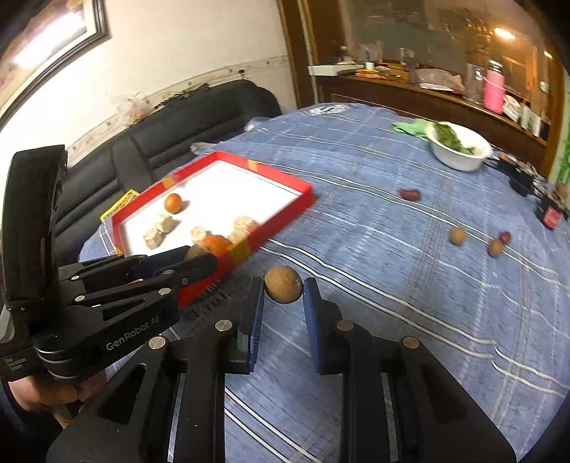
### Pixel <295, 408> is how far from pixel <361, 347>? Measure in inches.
4.5

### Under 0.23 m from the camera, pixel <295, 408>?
Yep

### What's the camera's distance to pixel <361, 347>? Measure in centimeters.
6.5

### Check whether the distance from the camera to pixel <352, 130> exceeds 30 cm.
Yep

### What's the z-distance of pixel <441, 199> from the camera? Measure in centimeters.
25.7

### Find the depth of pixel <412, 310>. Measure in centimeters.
16.6

